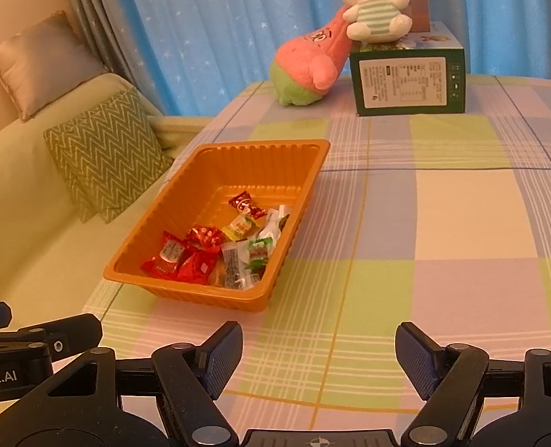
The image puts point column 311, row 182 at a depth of 17in.
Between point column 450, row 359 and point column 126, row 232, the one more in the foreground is point column 450, row 359.
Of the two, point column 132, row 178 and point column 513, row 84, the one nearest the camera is point column 513, row 84.
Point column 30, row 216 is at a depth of 46in.
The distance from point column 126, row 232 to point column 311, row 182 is 36in.
